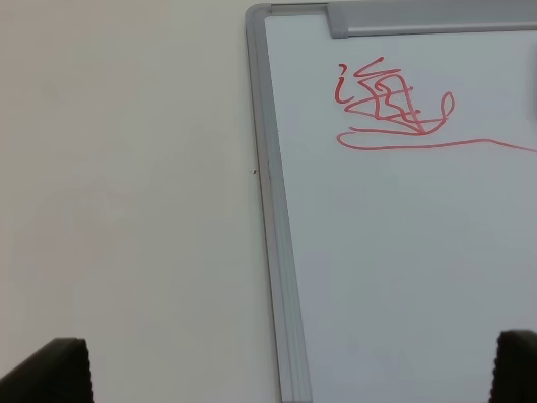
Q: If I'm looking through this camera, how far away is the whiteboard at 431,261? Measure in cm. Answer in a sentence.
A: I'd estimate 42.2 centimeters.
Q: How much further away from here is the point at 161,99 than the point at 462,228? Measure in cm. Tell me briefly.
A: 7.5 centimeters.
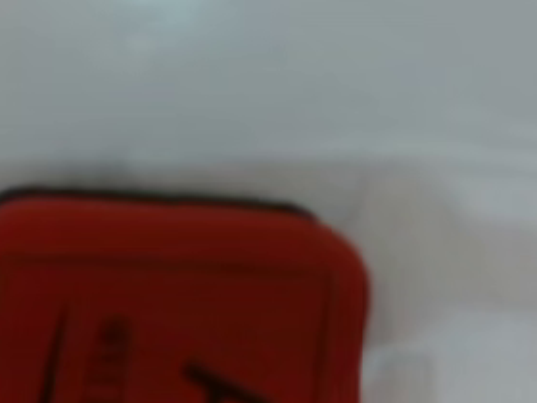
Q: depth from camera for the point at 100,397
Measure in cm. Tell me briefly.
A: 15.1 centimeters or so.
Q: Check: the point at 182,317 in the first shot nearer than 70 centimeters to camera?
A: yes
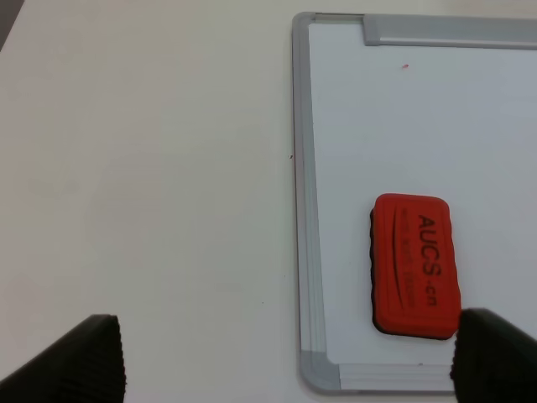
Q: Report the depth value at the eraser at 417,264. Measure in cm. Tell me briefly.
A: About 37.3 centimeters from the camera.
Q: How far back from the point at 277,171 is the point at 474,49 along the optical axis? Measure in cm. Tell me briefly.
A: About 10.1 centimeters.
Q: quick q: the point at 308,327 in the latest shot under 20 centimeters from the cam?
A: no
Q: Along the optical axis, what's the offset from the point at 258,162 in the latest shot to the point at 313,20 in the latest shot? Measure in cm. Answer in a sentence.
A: The point at 313,20 in the latest shot is farther by 11.5 centimeters.
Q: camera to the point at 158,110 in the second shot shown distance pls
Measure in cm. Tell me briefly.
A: Approximately 17.1 centimeters.
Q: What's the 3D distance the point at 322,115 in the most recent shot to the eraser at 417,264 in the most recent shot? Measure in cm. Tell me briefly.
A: approx 18.3 centimeters
